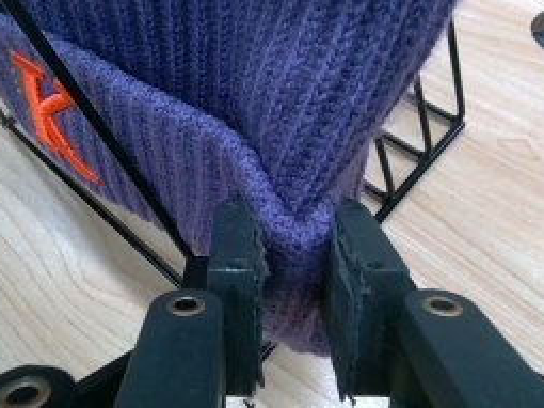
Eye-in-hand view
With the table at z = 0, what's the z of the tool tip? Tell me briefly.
The drop is 3.5 inches.

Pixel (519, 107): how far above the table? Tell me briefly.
Its height is 0.0 inches.

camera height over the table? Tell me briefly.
The camera is at 7.5 inches.

